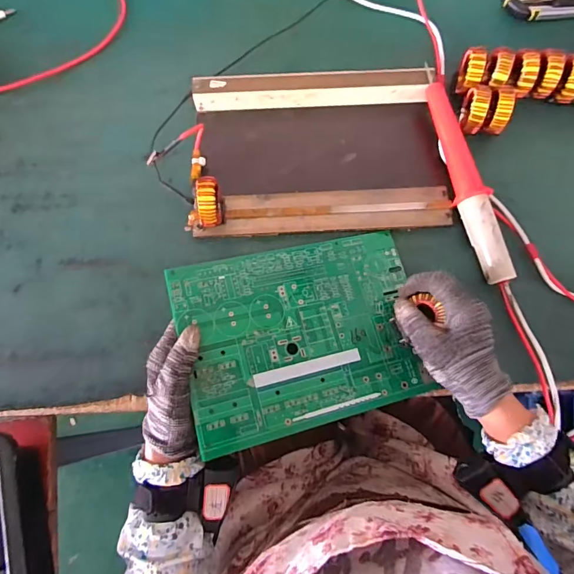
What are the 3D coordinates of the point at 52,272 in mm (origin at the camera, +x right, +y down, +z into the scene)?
(-264, -16, 447)

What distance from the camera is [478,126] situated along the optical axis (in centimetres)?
47.6

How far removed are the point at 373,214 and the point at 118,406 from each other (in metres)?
0.349

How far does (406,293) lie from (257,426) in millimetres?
195

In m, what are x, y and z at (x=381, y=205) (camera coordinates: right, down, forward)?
(0.111, -0.096, 0.468)

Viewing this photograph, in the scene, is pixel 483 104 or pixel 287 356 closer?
pixel 287 356

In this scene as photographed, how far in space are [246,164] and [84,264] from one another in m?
0.220

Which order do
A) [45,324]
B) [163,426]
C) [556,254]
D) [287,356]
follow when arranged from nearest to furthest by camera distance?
1. [163,426]
2. [287,356]
3. [45,324]
4. [556,254]

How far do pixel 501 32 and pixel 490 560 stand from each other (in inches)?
24.69

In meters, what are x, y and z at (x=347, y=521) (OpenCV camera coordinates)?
(0.043, 0.167, 0.284)

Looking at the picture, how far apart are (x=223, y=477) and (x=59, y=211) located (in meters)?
0.353

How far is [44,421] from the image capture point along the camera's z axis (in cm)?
44.2

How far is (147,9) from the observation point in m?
0.568

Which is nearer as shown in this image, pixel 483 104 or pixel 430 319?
pixel 430 319

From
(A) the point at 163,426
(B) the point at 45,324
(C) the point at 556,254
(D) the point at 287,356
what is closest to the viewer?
(A) the point at 163,426

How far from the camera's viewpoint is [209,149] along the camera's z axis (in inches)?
18.79

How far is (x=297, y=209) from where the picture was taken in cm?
46.2

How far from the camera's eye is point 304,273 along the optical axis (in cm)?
42.7

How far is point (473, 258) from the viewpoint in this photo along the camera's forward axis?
0.454 metres

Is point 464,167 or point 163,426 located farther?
point 464,167

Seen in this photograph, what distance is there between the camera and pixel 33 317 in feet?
1.434

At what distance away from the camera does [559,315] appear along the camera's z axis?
43.2 cm

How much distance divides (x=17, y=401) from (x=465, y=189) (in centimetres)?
53.2
